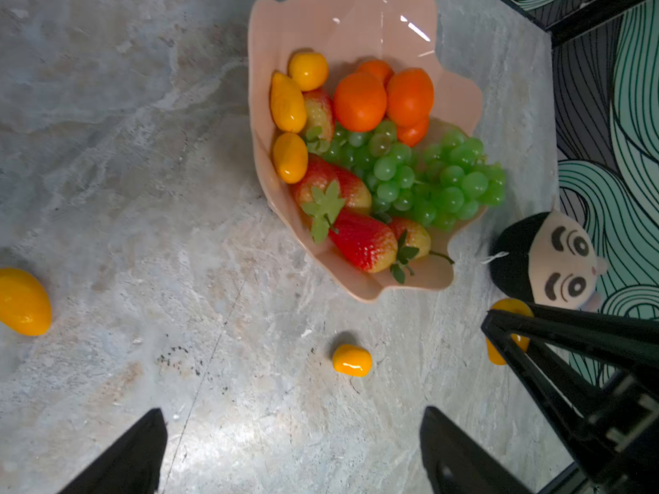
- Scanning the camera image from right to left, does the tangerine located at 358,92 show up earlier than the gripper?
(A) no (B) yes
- (B) yes
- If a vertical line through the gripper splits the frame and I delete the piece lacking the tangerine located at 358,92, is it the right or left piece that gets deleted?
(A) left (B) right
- (A) left
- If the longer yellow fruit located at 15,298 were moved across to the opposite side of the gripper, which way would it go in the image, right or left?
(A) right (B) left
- (A) right
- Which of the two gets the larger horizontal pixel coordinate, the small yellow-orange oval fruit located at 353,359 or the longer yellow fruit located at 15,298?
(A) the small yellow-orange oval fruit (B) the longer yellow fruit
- (A) the small yellow-orange oval fruit
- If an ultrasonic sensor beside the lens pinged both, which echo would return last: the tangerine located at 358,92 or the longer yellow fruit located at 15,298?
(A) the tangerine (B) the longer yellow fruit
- (A) the tangerine
